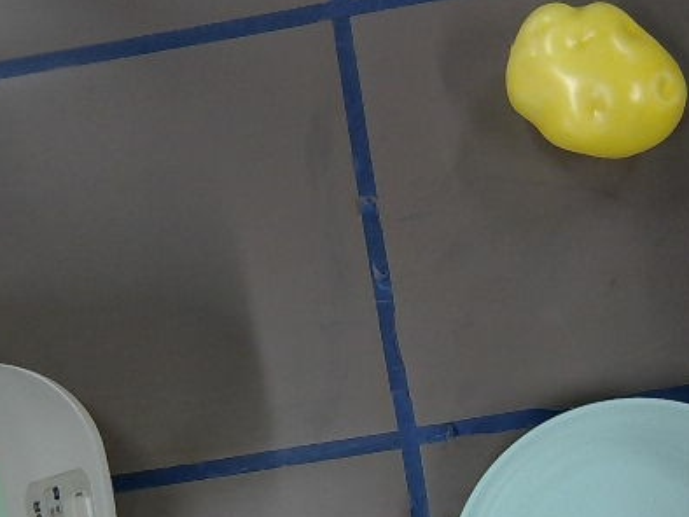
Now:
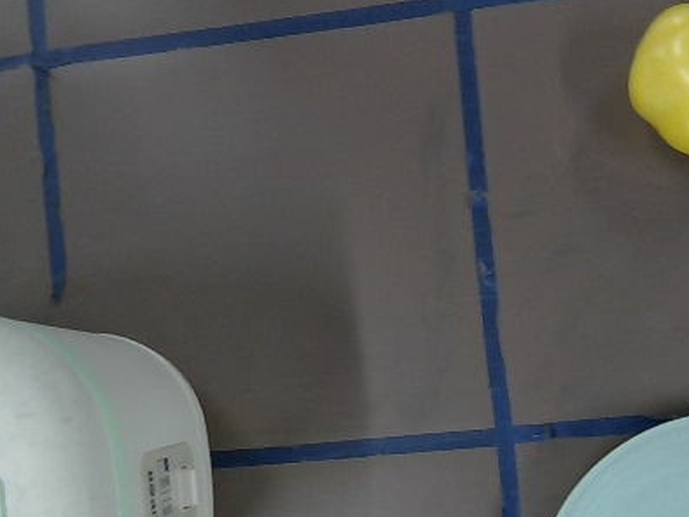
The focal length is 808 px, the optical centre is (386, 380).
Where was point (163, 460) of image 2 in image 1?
[52, 489]
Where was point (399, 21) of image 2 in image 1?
[277, 31]
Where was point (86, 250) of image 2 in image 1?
out of view
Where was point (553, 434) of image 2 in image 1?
[455, 432]
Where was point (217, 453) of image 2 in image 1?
[120, 476]
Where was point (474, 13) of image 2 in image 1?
[353, 20]
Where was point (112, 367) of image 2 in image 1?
out of view
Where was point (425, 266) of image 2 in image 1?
[319, 274]
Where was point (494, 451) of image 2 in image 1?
[399, 454]
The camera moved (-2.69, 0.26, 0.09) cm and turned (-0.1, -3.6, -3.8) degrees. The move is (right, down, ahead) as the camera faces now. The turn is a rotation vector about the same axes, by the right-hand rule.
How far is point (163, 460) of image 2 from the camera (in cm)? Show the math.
Same point in image 1: (52, 489)
Lens distortion: small
Corrected for the turn = (52, 489) rotated by (0.1, 3.6, 3.8) degrees = (104, 465)
Parallax in x = 104 − 163 = -59 px
Pixels from centre = 104 − 386 = -282 px
Depth = (focal length × move right − pixels from centre × move ahead) / parallax = (808 × (-2.69) − (-282) × 0.09) / (-59) = (-2173.52 − (-25.38)) / (-59) = -2148.14 / (-59) = 36.4 cm
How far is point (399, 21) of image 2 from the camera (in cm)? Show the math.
Same point in image 1: (277, 31)
Lens distortion: small
Corrected for the turn = (277, 31) rotated by (0.1, 3.6, 3.8) degrees = (351, 27)
Parallax in x = 351 − 399 = -48 px
Pixels from centre = 351 − 386 = -35 px
Depth = (focal length × move right − pixels from centre × move ahead) / parallax = (808 × (-2.69) − (-35) × 0.09) / (-48) = (-2173.52 − (-3.15)) / (-48) = -2170.37 / (-48) = 45.2 cm
